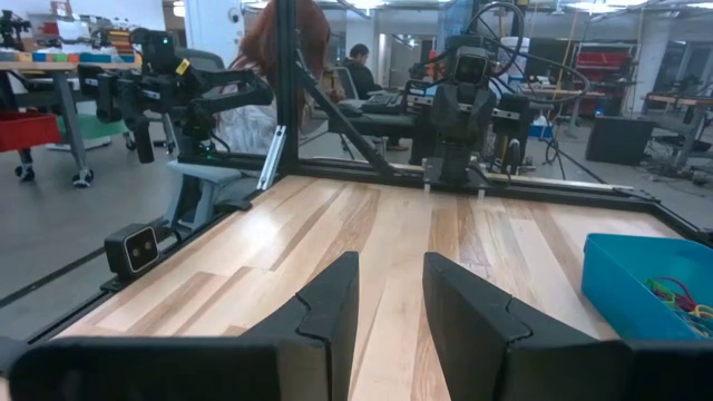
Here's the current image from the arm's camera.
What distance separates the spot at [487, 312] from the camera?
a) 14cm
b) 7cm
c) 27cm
b)

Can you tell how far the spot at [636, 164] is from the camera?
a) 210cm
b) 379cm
b)

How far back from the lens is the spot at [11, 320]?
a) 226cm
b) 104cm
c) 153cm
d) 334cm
c)

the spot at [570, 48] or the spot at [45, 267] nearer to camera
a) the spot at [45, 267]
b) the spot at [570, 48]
a)

